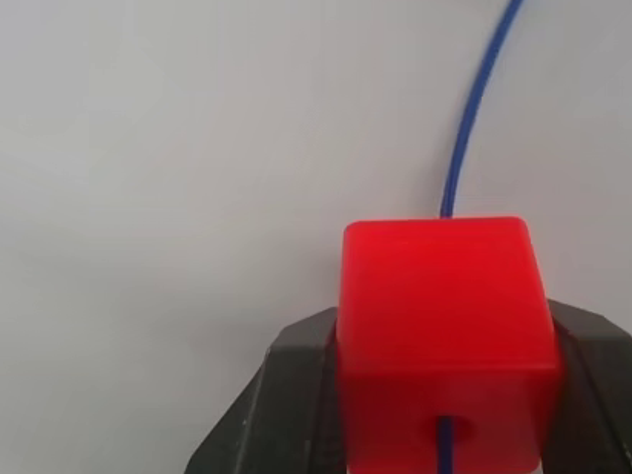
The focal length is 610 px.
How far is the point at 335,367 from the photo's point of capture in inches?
3.04

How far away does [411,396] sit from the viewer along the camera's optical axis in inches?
3.04

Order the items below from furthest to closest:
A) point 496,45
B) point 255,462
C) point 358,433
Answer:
point 496,45, point 358,433, point 255,462

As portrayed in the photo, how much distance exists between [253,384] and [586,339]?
42 mm

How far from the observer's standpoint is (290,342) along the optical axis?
0.080 metres

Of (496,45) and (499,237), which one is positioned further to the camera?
(496,45)

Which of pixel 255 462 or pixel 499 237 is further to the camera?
pixel 499 237

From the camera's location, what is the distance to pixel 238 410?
0.072m

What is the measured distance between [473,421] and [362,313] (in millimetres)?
21

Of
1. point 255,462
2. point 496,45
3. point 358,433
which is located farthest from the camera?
point 496,45

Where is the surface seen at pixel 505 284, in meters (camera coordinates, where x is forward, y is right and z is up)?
(0.081, 0.026, -0.007)

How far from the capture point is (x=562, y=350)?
7.3 cm

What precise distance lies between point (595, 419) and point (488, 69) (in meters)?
0.084

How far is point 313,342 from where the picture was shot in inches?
3.09

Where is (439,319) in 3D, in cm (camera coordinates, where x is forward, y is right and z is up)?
(7.9, 1.6, -1.1)

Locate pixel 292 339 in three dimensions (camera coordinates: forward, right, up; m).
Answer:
(0.081, -0.003, -0.014)

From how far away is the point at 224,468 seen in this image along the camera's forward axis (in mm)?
64

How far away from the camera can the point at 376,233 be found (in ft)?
0.305

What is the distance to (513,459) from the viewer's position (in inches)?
3.35

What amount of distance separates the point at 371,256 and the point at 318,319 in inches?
0.48

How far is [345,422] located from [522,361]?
0.084 ft

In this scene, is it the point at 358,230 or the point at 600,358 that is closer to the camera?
the point at 600,358

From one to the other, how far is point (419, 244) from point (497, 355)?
0.074 ft
